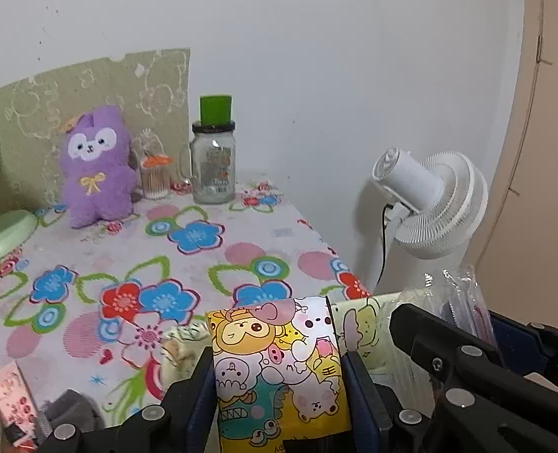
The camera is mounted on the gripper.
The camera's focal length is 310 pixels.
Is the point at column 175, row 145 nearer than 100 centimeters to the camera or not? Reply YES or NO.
YES.
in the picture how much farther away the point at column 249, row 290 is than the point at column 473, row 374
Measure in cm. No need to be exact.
28 centimeters.
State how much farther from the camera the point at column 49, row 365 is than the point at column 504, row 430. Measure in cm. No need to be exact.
18 centimeters.
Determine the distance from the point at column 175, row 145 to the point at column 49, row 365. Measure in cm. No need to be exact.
48 centimeters.
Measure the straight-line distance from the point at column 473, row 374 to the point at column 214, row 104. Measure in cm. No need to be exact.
48 centimeters.
